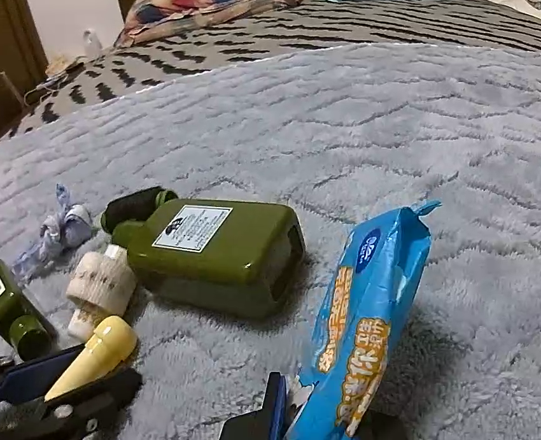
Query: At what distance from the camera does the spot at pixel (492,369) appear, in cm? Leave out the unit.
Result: 11.7
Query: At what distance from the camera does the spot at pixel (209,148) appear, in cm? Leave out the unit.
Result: 33.0
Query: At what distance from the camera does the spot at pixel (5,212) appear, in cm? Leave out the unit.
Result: 36.1
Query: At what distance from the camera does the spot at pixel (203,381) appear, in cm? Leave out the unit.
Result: 14.6
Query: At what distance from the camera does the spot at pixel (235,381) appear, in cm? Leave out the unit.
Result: 14.3
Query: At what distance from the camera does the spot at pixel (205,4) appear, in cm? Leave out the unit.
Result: 124.1
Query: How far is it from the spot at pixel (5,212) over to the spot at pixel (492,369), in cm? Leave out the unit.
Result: 44.9
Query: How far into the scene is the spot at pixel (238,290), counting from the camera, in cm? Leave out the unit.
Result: 15.6
